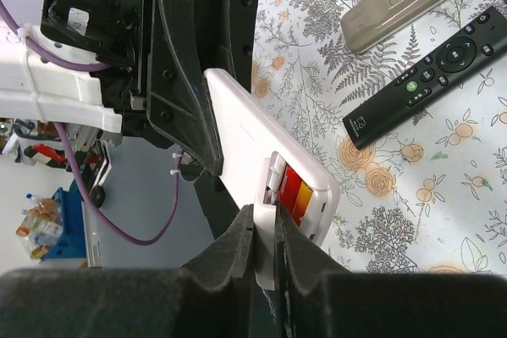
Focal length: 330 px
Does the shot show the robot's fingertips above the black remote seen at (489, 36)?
no
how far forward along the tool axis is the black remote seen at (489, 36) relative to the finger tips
about 16.0 cm
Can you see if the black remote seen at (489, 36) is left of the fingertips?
no
